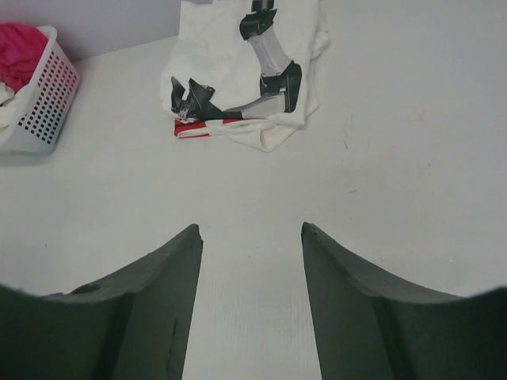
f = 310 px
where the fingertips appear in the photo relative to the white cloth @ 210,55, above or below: Below.
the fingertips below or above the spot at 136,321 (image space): Above.
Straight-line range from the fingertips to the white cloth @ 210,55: 43.2 cm.
